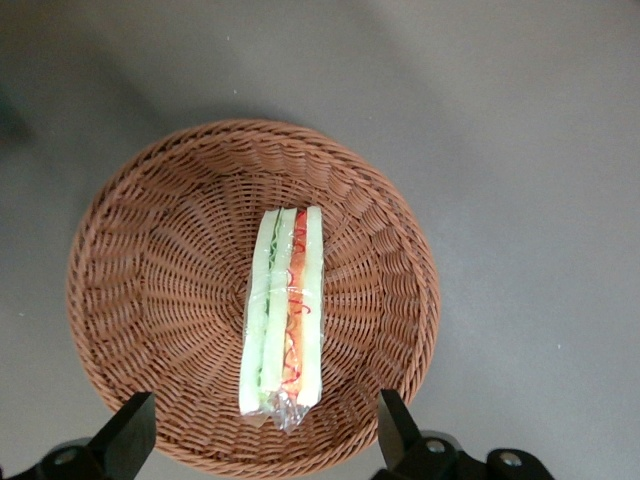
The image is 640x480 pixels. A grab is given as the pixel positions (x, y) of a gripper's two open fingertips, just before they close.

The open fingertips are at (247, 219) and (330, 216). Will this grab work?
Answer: No

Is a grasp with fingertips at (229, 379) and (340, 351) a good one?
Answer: Yes

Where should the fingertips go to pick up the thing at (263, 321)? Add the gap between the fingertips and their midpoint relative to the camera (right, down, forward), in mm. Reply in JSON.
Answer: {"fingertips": [[232, 361], [336, 367]], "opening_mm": 69, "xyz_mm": [-26, 80, 257]}

